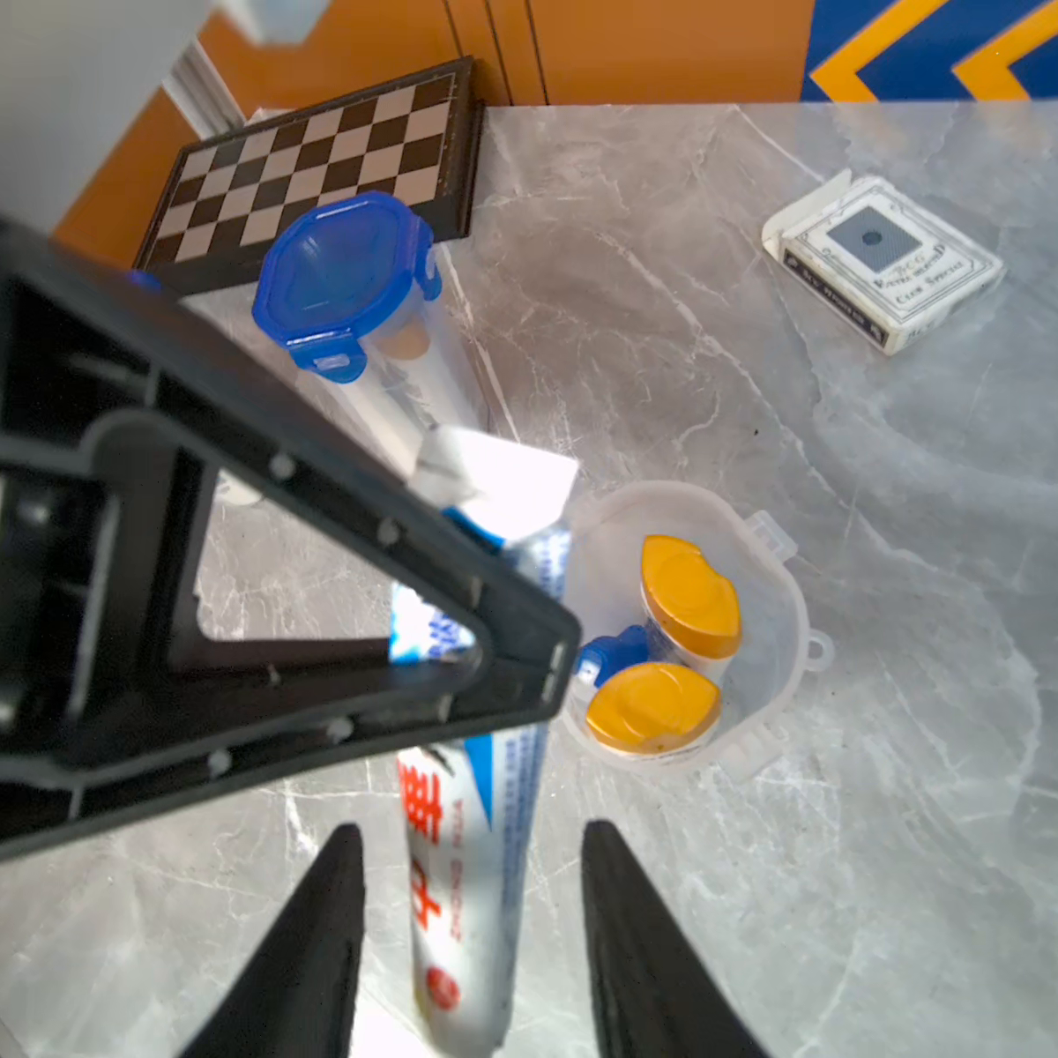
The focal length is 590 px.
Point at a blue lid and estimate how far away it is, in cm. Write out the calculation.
Location: (342, 266)
Opposite edges: (282, 345), (411, 211)
Apparent span = √((411 − 282)² + (345 − 211)²) = 186 px
Real span ≈ 8.3 cm
Distance = focal length × real span ÷ apparent span = 590 × 8.3 ÷ 186 = 26.3 cm
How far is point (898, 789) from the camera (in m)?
0.25
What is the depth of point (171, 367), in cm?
6.1
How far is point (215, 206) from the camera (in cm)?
54.3
